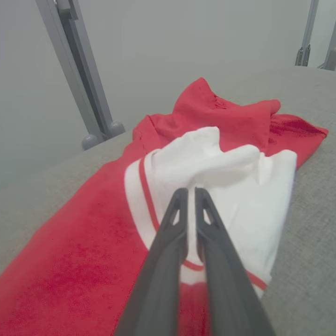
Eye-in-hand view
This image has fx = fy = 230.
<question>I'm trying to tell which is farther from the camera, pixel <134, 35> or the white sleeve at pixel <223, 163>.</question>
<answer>pixel <134, 35></answer>
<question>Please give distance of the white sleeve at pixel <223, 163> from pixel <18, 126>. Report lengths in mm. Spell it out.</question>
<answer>four hundred fifty-nine millimetres</answer>
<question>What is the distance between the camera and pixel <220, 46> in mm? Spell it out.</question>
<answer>seven hundred ten millimetres</answer>
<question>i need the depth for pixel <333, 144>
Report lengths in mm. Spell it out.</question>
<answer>two hundred thirty-eight millimetres</answer>
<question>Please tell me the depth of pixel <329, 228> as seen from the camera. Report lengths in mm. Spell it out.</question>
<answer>one hundred fifty-five millimetres</answer>
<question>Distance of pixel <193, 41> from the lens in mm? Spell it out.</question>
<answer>six hundred forty-five millimetres</answer>
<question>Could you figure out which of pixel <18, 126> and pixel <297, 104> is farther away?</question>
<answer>pixel <18, 126></answer>
